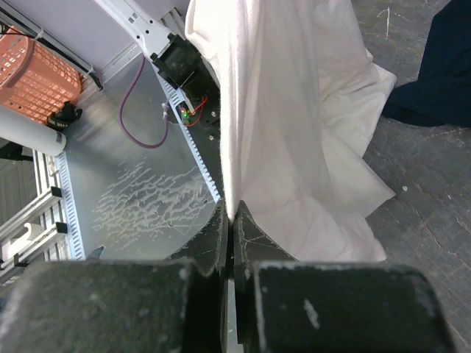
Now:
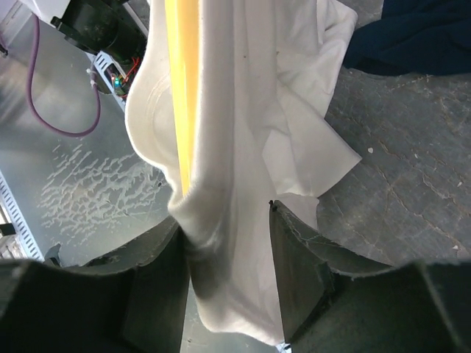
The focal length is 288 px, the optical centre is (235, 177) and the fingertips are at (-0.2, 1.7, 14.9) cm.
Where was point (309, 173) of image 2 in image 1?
[343, 203]
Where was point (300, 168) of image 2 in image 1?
[335, 197]
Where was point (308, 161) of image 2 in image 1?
[343, 191]
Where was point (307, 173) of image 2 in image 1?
[341, 202]
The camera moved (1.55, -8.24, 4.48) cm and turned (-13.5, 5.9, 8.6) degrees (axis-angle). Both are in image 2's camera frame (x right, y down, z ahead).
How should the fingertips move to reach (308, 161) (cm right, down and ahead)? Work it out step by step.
In image 1: (343, 191)
Lens distortion: small
Corrected for the turn = (343, 191) rotated by (13.5, -5.9, -8.6) degrees = (308, 109)
Parallax in y = 109 - 161 = -52 px
Pixels from centre = 109 - 177 = -68 px
Depth = (focal length × move down - pixels from centre × move ahead) / parallax = (288 × (-8.24) - (-68) × 4.48) / (-52) = (-2373.12 - (-304.64)) / (-52) = -2068.48 / (-52) = 39.8 cm
Right of the camera = (x - centre x) × depth / focal length = (308 - 235) × 39.8 / 288 = 10.1 cm
Down from the camera = (y - centre y) × depth / focal length = (161 - 177) × 39.8 / 288 = -2.2 cm
Offset = (right, down, depth) - fingertips = (10.1, -2.2, 39.8) - (-0.2, 1.7, 14.9) = (10.3, -3.9, 24.9) cm
Would the fingertips close on that exact spot? no
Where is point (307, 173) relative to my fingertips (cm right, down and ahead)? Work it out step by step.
In image 1: (341, 202)
Lens distortion: small
Corrected for the turn = (341, 202) rotated by (13.5, -5.9, -8.6) degrees = (307, 120)
Parallax in y = 120 - 173 = -53 px
Pixels from centre = 120 - 177 = -57 px
Depth = (focal length × move down - pixels from centre × move ahead) / parallax = (288 × (-8.24) - (-57) × 4.48) / (-53) = (-2373.12 - (-255.36)) / (-53) = -2117.76 / (-53) = 40.0 cm
Right of the camera = (x - centre x) × depth / focal length = (307 - 235) × 40.0 / 288 = 10.0 cm
Down from the camera = (y - centre y) × depth / focal length = (173 - 177) × 40.0 / 288 = -0.6 cm
Offset = (right, down, depth) - fingertips = (10.0, -0.6, 40.0) - (-0.2, 1.7, 14.9) = (10.2, -2.3, 25.1) cm
Would the fingertips close on that exact spot? no
